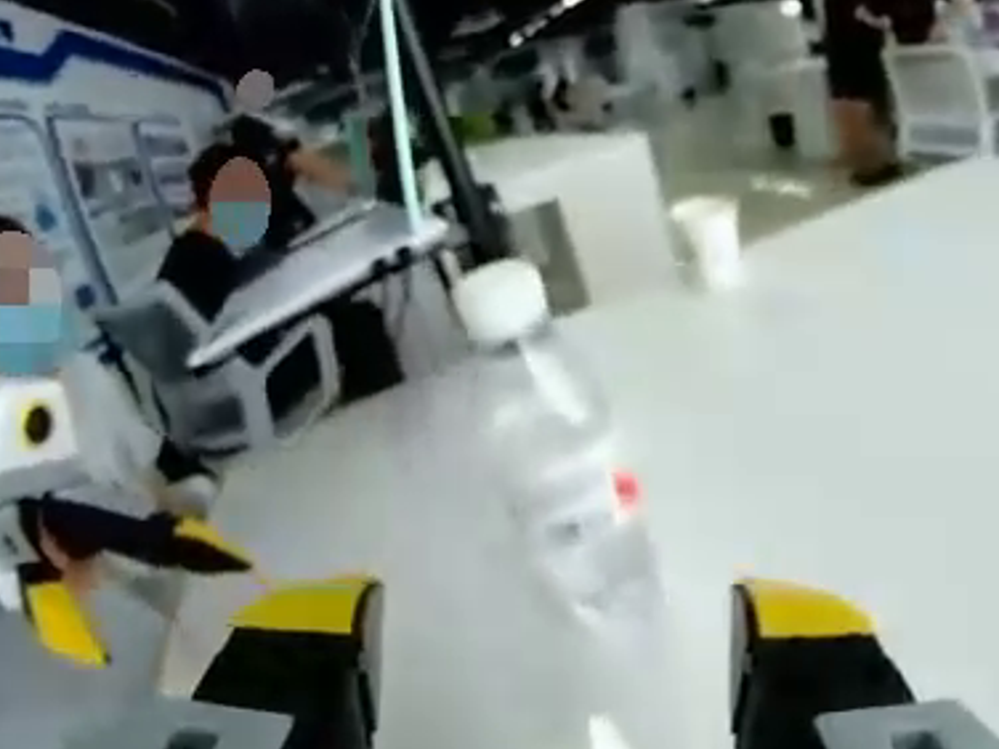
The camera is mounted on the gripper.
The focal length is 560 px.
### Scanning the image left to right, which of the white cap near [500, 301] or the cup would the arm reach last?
the cup

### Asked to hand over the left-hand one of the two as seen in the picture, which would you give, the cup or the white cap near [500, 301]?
the white cap

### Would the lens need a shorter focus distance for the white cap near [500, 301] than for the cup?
yes

